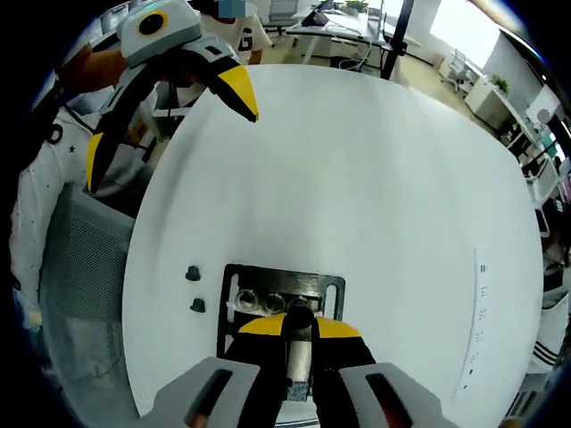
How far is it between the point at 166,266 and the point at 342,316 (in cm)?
23.0

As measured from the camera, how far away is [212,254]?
21.5 cm

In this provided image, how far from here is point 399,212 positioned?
235 millimetres

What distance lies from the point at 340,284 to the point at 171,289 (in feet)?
0.692

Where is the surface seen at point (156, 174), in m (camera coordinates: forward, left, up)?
(0.253, 0.236, 0.088)

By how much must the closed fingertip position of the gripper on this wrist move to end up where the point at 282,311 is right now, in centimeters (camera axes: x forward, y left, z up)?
(2.5, 1.4, -1.2)

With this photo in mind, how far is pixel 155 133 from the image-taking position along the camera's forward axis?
621mm

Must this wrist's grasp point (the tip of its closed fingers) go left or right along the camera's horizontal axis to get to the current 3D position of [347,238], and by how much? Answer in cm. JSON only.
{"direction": "right", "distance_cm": 6.0}

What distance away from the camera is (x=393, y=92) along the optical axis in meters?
0.339

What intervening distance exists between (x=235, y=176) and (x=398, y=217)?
233mm

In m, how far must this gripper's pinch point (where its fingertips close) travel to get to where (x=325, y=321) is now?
0.032

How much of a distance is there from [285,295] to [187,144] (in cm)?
29.5

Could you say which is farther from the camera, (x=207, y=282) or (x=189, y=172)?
(x=189, y=172)

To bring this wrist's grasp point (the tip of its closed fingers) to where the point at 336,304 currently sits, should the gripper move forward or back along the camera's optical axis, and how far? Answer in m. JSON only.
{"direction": "forward", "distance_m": 0.070}

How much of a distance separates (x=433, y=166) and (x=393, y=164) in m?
0.098

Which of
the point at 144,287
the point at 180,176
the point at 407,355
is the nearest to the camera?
the point at 407,355

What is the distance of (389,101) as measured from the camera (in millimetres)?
322

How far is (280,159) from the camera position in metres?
0.258

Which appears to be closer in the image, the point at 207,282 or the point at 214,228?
the point at 207,282

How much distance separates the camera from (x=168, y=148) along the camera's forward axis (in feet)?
0.890

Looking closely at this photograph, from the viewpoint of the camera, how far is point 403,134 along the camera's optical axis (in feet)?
0.941

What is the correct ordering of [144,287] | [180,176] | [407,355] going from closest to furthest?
1. [407,355]
2. [144,287]
3. [180,176]

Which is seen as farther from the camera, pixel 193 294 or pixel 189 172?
pixel 189 172

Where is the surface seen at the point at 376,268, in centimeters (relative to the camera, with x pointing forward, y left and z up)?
(21.2, -10.1, -5.3)

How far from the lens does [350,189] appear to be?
0.244 m

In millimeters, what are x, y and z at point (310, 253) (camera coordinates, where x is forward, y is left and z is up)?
(217, -18, -33)

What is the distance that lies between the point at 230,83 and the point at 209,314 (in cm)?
23.0
